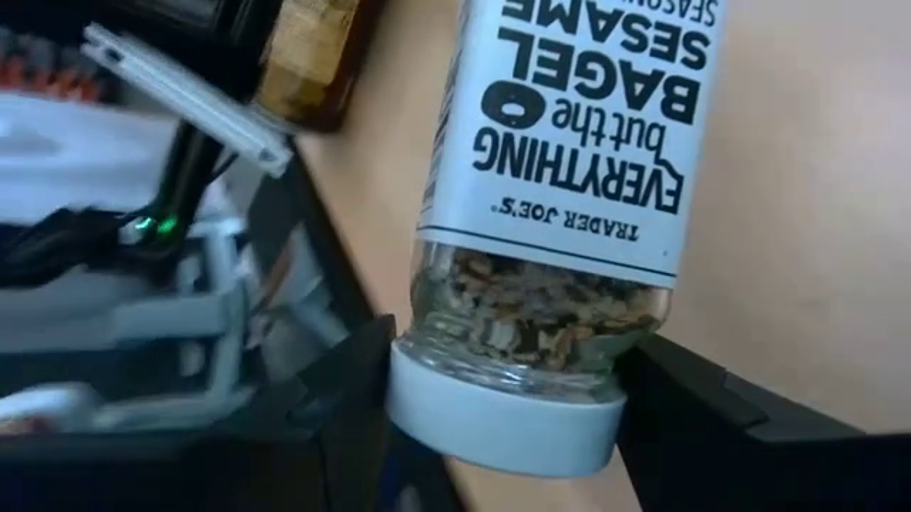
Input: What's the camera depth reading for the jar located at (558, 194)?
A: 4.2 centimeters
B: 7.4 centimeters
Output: B
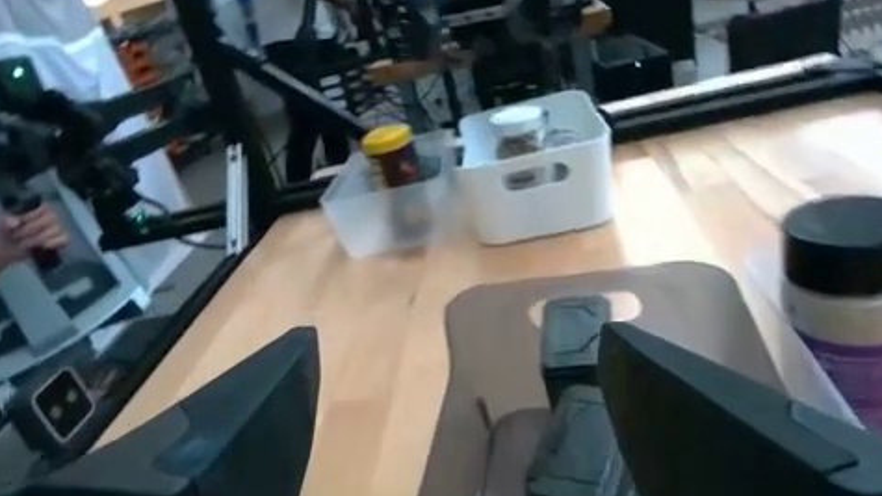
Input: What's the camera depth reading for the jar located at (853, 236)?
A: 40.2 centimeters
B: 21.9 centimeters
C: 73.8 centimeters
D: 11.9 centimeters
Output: B
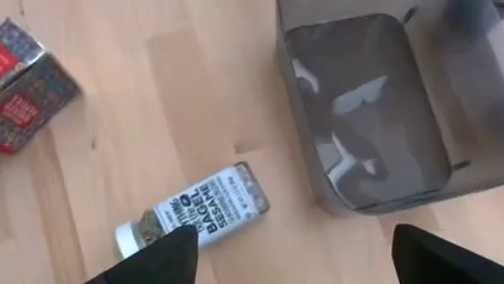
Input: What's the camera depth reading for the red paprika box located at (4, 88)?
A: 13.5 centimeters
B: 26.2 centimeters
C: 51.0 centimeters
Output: B
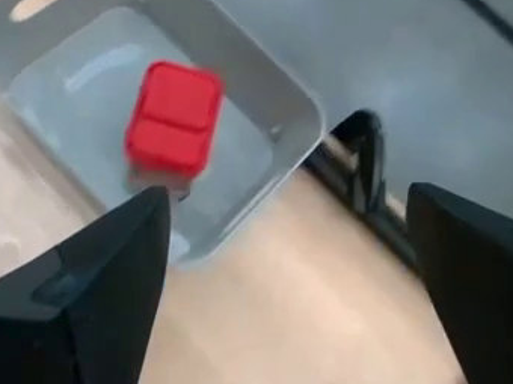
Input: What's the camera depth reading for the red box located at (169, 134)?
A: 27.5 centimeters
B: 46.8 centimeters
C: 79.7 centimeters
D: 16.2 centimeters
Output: A
